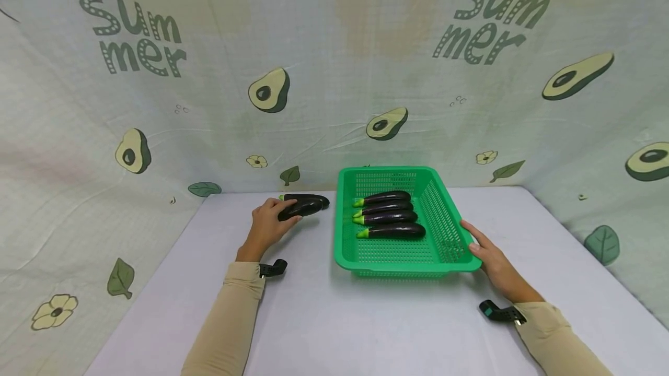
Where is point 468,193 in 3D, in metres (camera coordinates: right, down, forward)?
(0.400, 0.017, 0.712)

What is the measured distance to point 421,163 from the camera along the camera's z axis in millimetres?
661

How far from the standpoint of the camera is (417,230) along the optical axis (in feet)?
1.886

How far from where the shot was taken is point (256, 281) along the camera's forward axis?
1.496ft

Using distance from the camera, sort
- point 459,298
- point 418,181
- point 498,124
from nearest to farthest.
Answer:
point 459,298 → point 498,124 → point 418,181

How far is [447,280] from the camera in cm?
50.7

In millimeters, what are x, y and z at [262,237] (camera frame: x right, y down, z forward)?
(-149, 114, 500)

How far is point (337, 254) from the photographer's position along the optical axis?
45.4 centimetres

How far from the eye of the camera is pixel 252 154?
64.7cm

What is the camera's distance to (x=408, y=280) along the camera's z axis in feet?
1.690

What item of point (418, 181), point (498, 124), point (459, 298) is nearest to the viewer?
point (459, 298)

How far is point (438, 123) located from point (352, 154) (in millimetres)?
225

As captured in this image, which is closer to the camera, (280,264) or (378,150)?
(280,264)

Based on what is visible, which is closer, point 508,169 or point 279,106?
point 279,106

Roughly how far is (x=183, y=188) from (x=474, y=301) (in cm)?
77.0

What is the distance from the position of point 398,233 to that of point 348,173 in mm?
222

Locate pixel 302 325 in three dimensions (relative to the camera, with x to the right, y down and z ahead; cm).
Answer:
(-5.8, 28.0, 43.8)

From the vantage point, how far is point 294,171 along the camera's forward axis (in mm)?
702

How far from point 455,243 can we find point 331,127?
1.293 ft

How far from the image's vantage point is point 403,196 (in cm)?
69.8

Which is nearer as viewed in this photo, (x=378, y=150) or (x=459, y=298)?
(x=459, y=298)

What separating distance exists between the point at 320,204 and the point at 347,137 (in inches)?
7.80

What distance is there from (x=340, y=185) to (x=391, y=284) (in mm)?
283
